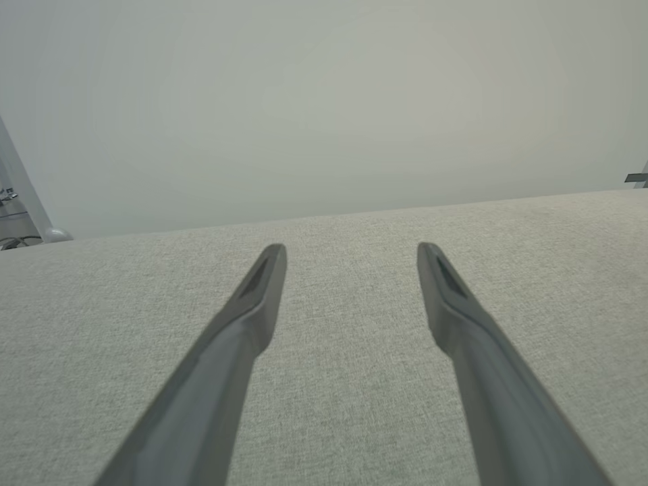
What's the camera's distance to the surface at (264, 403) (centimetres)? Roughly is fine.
about 18 cm
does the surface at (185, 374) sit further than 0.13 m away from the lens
no
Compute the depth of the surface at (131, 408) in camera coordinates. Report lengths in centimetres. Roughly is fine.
about 18 cm
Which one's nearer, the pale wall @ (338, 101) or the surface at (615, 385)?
the surface at (615, 385)
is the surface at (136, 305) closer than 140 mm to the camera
no
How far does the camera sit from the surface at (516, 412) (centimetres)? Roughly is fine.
about 6 cm
